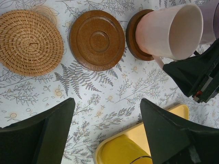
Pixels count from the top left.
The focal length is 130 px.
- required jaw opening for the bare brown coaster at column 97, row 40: 4.2 inches
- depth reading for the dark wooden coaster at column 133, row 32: 10.8 inches
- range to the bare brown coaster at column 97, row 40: 9.8 inches
